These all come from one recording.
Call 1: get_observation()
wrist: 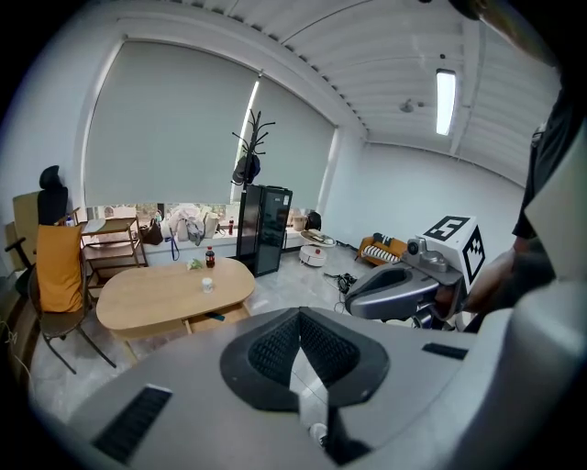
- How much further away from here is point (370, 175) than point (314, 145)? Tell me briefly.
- 2.4 feet behind.
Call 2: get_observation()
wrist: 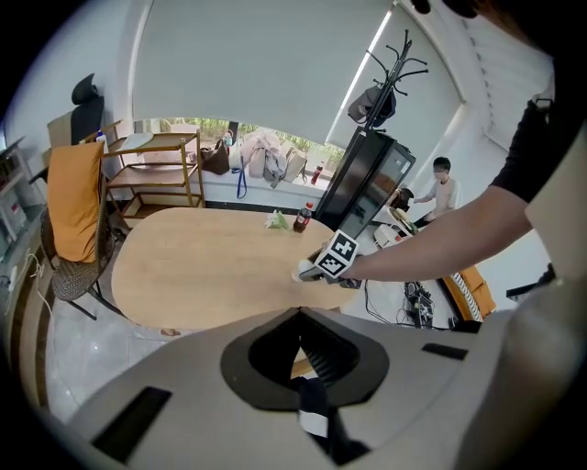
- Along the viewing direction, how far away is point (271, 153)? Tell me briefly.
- Close to 3.2 feet.
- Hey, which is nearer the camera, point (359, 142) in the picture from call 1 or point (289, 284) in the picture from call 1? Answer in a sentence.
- Point (289, 284) in the picture from call 1 is nearer.
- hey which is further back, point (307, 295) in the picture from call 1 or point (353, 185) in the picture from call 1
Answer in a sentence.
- I think point (353, 185) in the picture from call 1.
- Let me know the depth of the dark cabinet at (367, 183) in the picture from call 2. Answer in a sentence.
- It's about 3.0 feet away.
